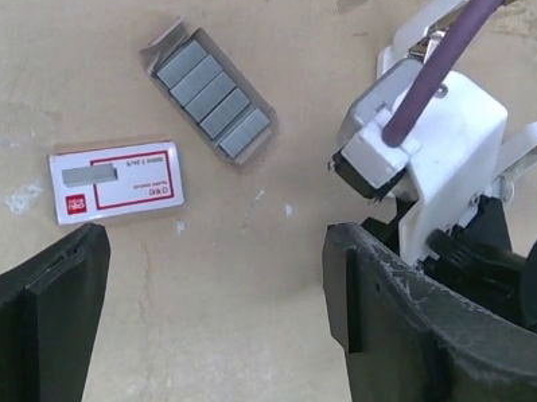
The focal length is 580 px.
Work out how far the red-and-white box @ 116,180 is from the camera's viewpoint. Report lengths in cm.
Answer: Close to 31 cm.
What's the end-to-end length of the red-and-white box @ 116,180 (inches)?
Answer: close to 3 in
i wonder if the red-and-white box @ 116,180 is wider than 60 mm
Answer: No
